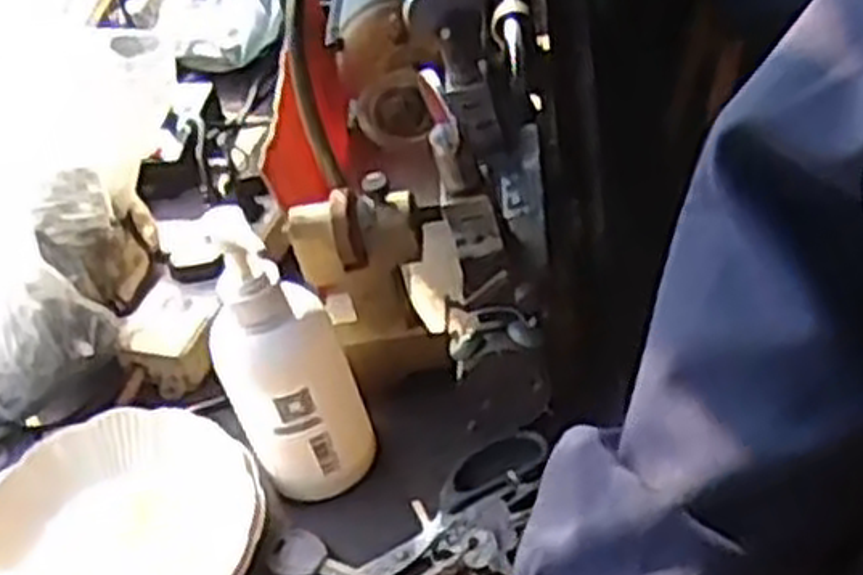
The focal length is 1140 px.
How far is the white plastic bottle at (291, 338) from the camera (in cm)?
57.5
